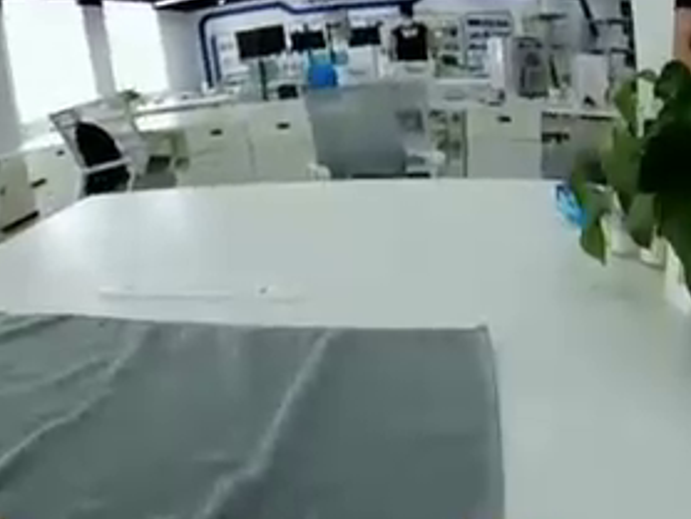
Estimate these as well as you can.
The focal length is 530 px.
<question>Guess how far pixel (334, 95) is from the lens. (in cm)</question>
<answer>~249.1 centimeters</answer>
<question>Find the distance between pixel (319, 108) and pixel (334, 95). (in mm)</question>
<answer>~100 millimeters</answer>
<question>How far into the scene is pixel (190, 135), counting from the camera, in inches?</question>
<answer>~117.3 inches</answer>
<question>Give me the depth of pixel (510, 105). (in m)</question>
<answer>~2.581 meters</answer>
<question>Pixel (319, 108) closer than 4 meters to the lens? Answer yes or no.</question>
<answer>yes</answer>
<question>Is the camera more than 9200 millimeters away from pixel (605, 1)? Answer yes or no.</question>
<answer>no</answer>
